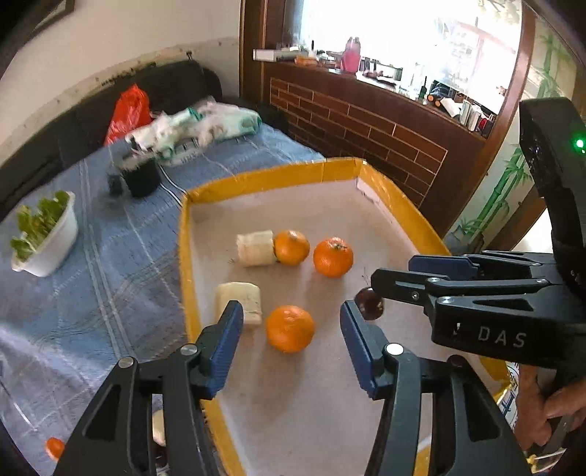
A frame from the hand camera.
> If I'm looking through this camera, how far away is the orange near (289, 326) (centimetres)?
roughly 15.3 centimetres
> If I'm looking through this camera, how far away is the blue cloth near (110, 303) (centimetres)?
roughly 17.8 centimetres
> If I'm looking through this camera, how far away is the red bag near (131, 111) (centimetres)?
roughly 59.1 centimetres
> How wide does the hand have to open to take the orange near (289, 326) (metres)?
roughly 0.036 metres
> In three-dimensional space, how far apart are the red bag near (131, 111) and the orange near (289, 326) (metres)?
roughly 0.962 metres
